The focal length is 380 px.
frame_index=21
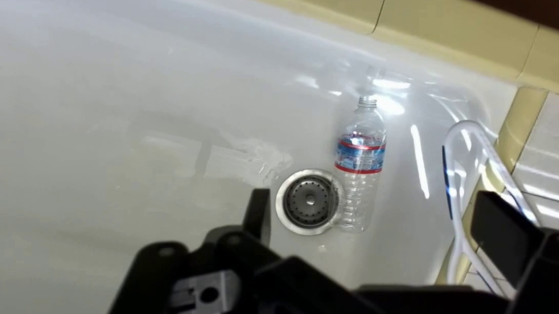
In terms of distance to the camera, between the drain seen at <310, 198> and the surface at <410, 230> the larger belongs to the drain seen at <310, 198>.
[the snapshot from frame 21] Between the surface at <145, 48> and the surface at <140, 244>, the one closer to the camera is the surface at <145, 48>.
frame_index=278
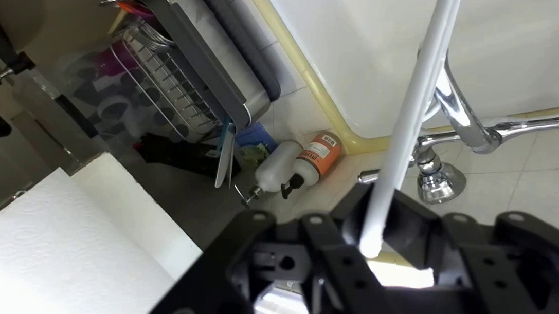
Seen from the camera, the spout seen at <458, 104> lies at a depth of 37.9 centimeters.
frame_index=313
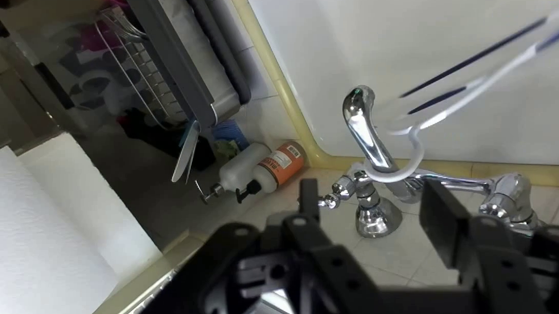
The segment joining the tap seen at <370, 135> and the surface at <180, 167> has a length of 50.7 centimeters.
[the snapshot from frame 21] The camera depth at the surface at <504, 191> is 40.4 centimeters.
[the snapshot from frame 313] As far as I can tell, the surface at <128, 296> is 75.1 centimeters from the camera.
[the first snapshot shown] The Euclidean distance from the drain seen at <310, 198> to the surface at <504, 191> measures 28.4 centimeters.
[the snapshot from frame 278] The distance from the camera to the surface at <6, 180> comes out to 135.4 centimeters.
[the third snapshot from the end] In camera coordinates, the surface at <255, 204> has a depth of 14.1 centimeters.
